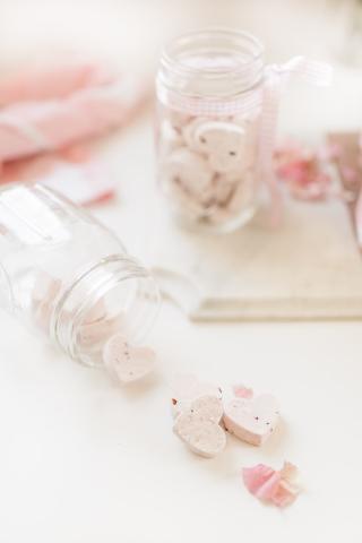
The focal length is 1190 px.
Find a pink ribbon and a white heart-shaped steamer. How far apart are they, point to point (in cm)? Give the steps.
Pink ribbon: at (272, 114), depth ≈ 76.9 cm
White heart-shaped steamer: at (203, 427), depth ≈ 66.8 cm
Difference across the image ≈ 19.4 cm
Depth difference = 76.9 - 66.8 = 10.1 cm
Straight-line distance = √(difference across the image² + depth difference²) = √(19.4² + 10.1²) = 21.9 cm
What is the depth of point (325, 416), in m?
0.69
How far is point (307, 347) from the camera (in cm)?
72.5
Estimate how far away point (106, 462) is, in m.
0.66
